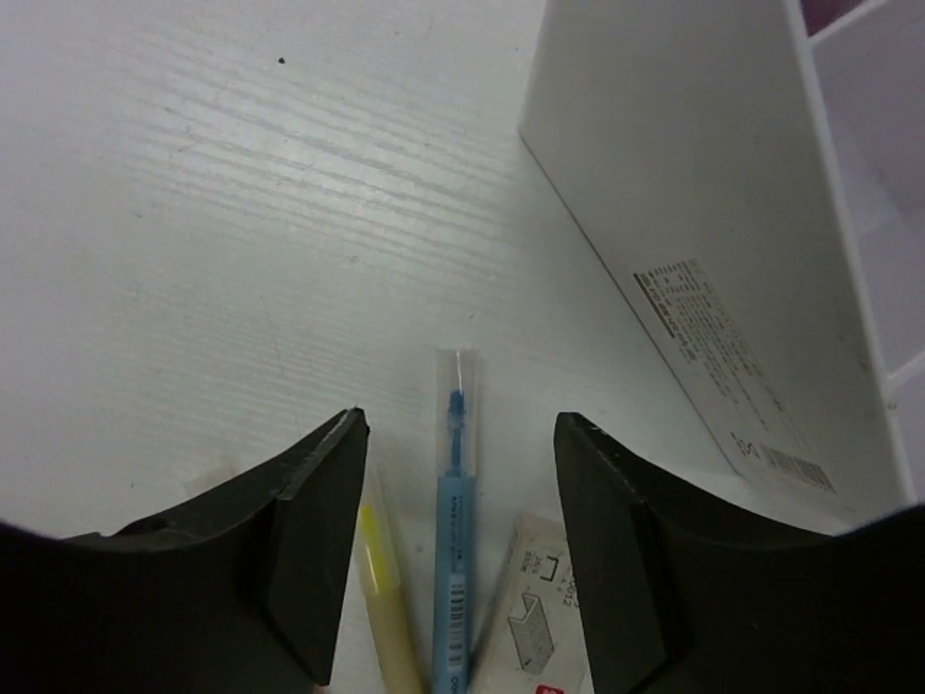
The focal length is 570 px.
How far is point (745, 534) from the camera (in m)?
0.068
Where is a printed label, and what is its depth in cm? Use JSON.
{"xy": [542, 620], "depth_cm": 16.3}
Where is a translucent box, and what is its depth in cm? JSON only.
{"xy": [694, 217], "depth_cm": 11.1}
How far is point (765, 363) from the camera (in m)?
0.121
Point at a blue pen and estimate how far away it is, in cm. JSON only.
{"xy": [453, 506], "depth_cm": 17.0}
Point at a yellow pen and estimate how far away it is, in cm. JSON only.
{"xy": [383, 593], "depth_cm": 17.2}
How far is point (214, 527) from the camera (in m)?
0.075
